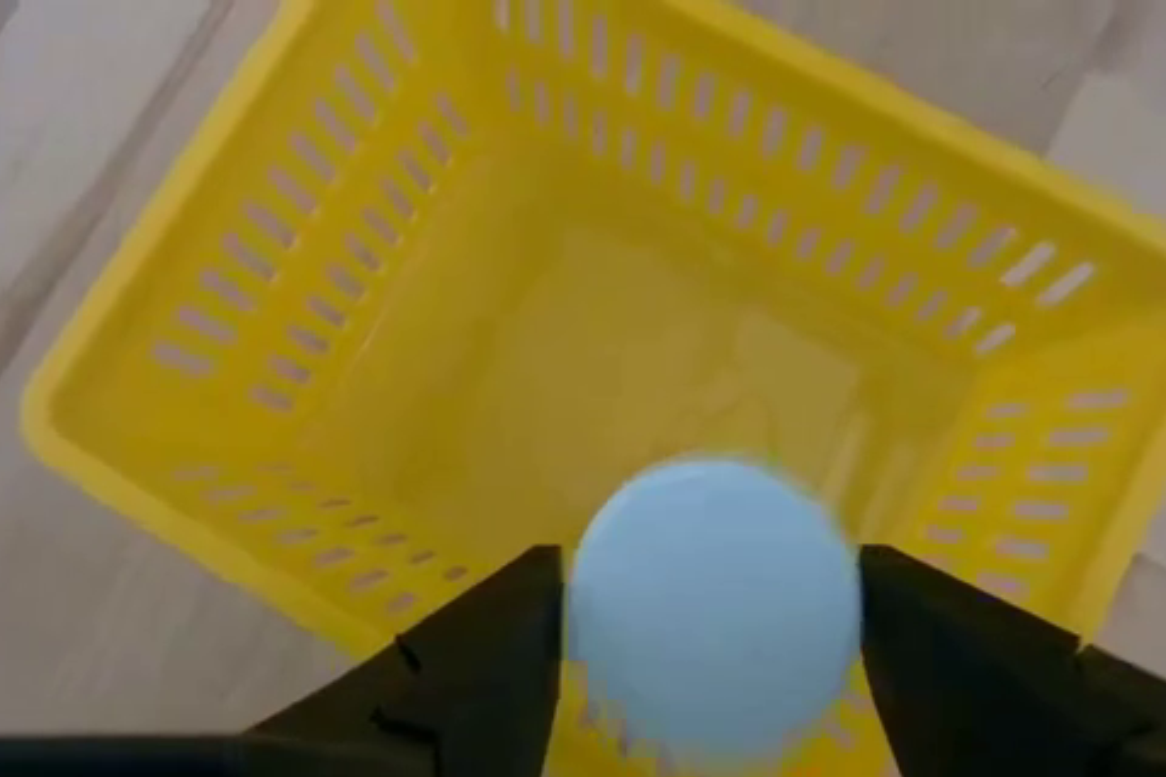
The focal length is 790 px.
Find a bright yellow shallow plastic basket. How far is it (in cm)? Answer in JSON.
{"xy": [559, 241], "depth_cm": 17.7}
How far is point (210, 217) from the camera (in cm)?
12.6
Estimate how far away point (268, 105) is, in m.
0.126
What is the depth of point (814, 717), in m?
0.094
